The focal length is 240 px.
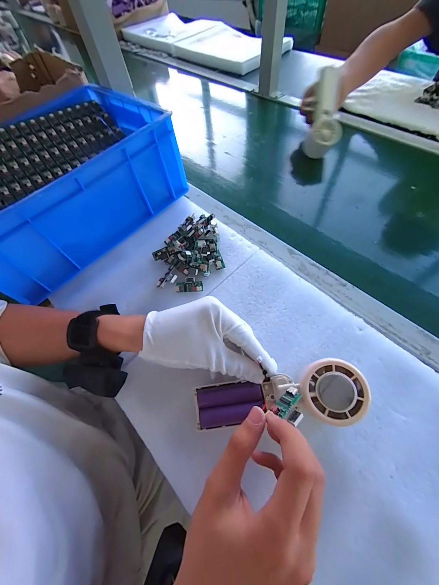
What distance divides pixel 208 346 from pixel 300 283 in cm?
17.0

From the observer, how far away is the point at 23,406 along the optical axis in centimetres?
21.8

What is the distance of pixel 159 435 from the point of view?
0.26 m

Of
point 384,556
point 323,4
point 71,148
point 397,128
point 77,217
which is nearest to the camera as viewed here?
point 384,556

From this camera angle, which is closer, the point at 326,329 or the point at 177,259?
the point at 326,329

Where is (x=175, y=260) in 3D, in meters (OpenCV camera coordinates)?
(-0.066, -0.047, 0.351)

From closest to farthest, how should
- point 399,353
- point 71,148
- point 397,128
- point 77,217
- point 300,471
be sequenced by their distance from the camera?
point 300,471 < point 399,353 < point 77,217 < point 71,148 < point 397,128

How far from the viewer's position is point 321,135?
1.599 ft

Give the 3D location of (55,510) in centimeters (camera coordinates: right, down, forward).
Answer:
(-13.7, 18.3, 19.9)

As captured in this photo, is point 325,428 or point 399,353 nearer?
point 325,428

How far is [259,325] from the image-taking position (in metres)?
0.30

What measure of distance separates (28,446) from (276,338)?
0.26m

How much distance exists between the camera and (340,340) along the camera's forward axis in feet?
0.94

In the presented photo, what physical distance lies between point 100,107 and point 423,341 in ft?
2.14

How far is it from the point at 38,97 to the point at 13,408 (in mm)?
505

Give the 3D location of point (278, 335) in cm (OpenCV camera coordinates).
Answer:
(7.2, 5.3, 29.2)

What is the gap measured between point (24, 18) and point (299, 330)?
2630mm

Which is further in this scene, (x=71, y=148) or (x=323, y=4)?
(x=323, y=4)

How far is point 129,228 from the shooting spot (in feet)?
1.30

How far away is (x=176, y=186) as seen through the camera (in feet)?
1.39

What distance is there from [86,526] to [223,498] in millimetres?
160

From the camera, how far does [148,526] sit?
0.31 metres

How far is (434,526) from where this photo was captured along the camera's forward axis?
0.667ft
